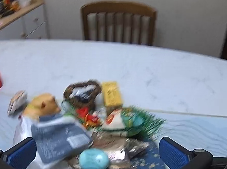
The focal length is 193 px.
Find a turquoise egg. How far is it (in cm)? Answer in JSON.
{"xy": [94, 160], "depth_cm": 22.4}
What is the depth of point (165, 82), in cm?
44.1
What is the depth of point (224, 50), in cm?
219.1
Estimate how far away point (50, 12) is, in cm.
122.0
